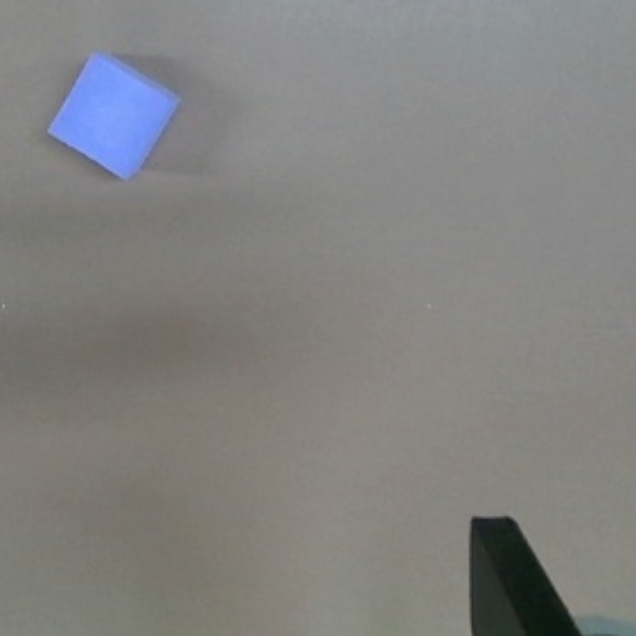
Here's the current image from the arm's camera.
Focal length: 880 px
**Question:** How wide must the gripper open to fit around the lone purple block?
A: 6.3 cm
B: 3.4 cm
**Answer:** A

**Question:** From the camera, how far is the lone purple block?
A: 23.5 cm
B: 36.1 cm
C: 55.7 cm
**Answer:** C

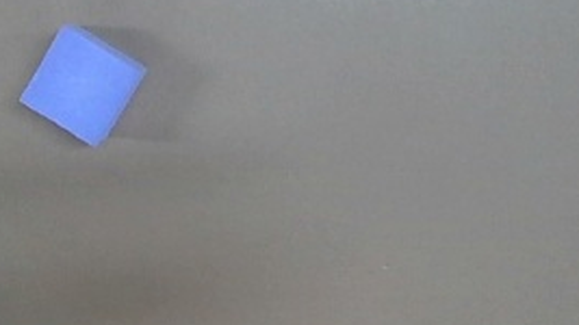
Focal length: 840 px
**Question:** How wide must the gripper open to fit around the loose purple block?
A: 11.9 cm
B: 3.3 cm
C: 22.5 cm
D: 6.3 cm
**Answer:** D

**Question:** From the camera, how far is the loose purple block?
A: 113.4 cm
B: 55.8 cm
C: 79.5 cm
D: 161.6 cm
**Answer:** B

